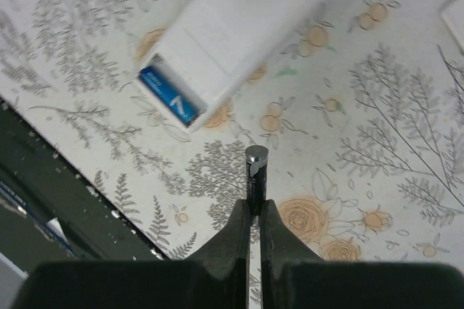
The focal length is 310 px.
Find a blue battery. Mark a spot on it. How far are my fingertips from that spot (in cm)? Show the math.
Where the fingertips would meet: at (256, 206), depth ≈ 14.9 cm
Blue battery: at (163, 90), depth ≈ 19.5 cm
Forward = object depth - fingertip depth = 19.5 - 14.9 = 4.6 cm
Right of the fingertips ≈ -5.9 cm
Down from the fingertips ≈ -6.8 cm
Straight-line distance = √(forward² + right² + down²) = √(4.6² + (-5.9)² + (-6.8)²) = 10.1 cm
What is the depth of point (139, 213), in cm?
24.5
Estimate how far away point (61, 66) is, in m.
0.211
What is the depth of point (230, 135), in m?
0.213
